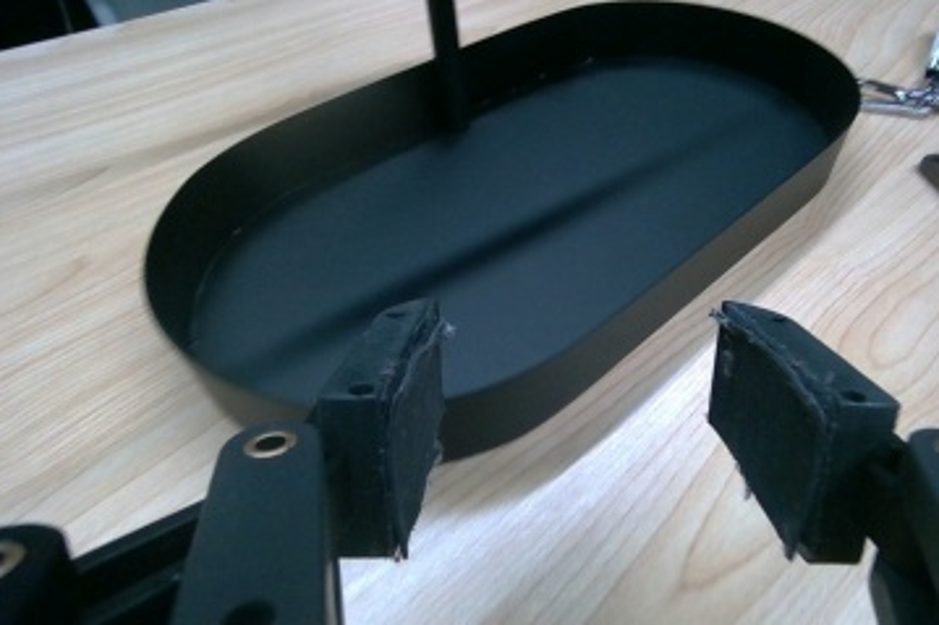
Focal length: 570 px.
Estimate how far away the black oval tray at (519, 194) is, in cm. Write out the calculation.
Actual size ≈ 27.2 cm
Opposite edges: (194, 360), (857, 95)
Size in the image = √((857 - 194)² + (360 - 95)²) = 714 px
Distance from the camera = focal length · actual size / size in the image = 570 · 27.2 / 714 = 21.7 cm
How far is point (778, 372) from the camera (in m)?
0.079
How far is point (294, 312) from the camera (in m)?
0.188
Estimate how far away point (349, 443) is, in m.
0.071
